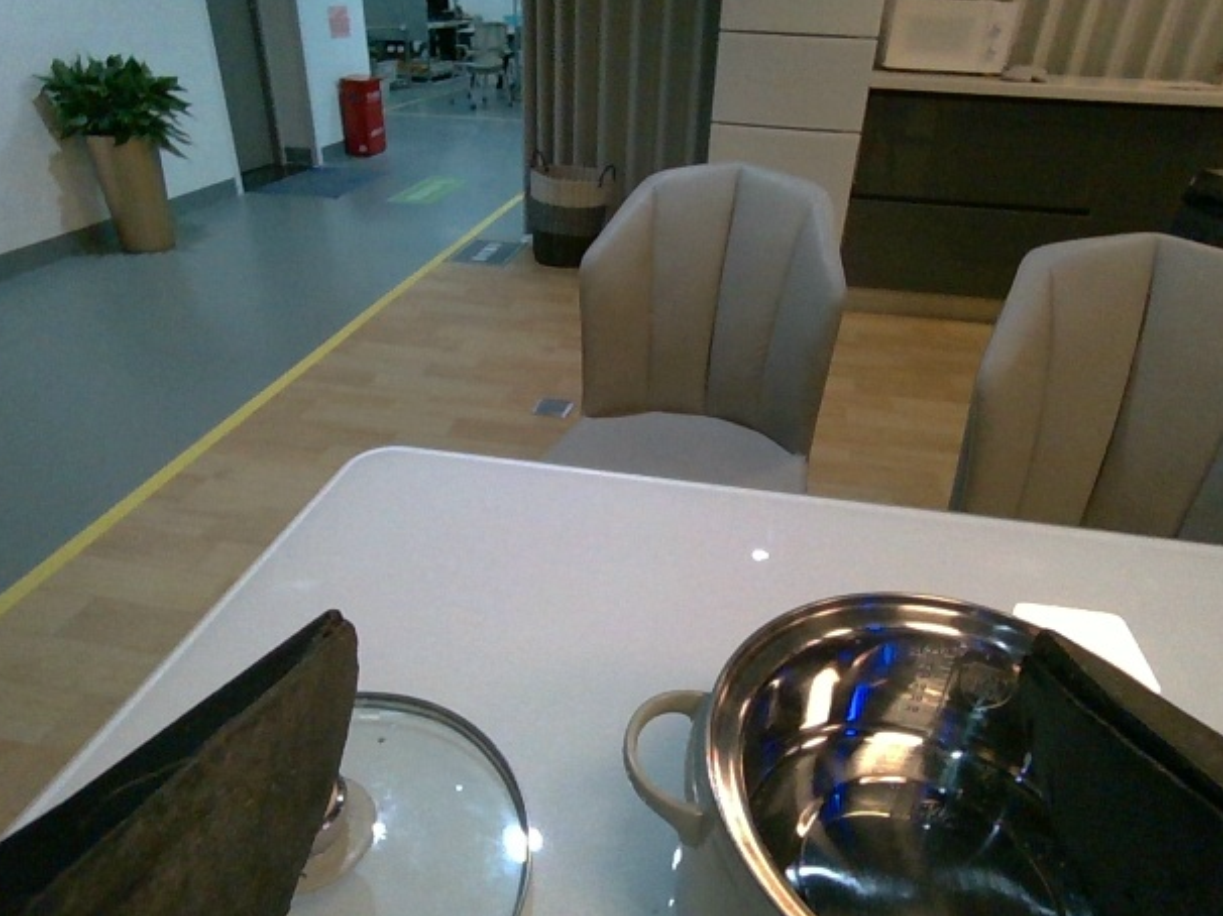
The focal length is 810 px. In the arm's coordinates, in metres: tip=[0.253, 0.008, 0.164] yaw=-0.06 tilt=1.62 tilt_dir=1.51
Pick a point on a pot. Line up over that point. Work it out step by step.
Pot: at (862, 810)
Going straight down, the gripper lands: below the image
Error right in the image ~ 0.137 m
Error up in the image ~ 0.225 m
Image right, in the arm's axes = (cos(yaw), sin(yaw)) = (cos(-0.06), sin(-0.06)) = (0.998, -0.060)
Image up, in the arm's axes = (-sin(yaw), cos(yaw)) = (0.060, 0.998)
Move = error right * image right + error up * image up = 0.137 * (0.998, -0.060) + 0.225 * (0.060, 0.998) = (0.150, 0.216) m
Target = tip + move = (0.253, 0.008) + (0.150, 0.216) = (0.403, 0.224) m
Distance to move = sqrt(0.150**2 + 0.216**2) = 0.263 m
Lined up to begin with (within 0.02 m)? 0.263 >= 0.02, so no
